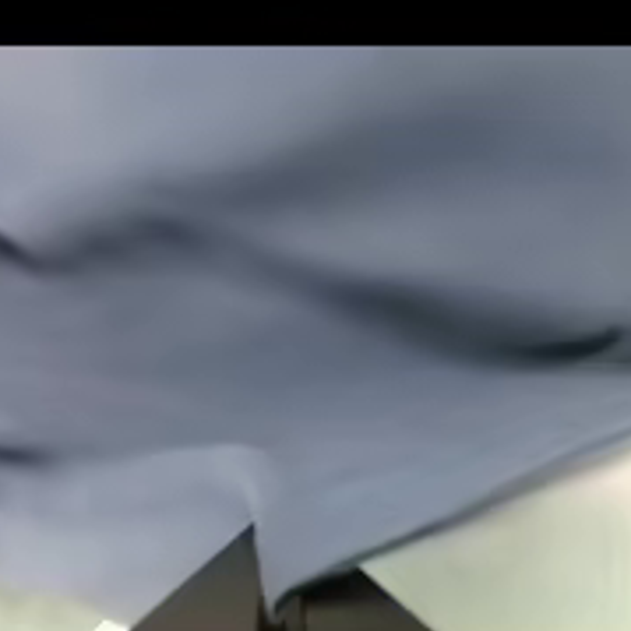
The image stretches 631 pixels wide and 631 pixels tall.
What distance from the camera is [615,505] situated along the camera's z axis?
11.84 inches

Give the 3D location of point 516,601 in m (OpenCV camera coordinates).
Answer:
(0.081, 0.115, 0.321)

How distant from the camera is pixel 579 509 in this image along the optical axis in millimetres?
308

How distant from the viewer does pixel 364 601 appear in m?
0.14

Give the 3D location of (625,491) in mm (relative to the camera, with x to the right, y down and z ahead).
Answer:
(113, 65, 299)

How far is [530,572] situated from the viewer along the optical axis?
0.32 metres

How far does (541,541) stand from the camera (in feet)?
1.04

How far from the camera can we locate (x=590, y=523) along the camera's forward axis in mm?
306

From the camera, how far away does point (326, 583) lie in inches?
5.84

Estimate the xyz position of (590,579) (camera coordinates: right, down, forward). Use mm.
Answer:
(104, 100, 305)

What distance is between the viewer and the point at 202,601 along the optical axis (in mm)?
138

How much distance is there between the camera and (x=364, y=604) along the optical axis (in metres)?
0.14
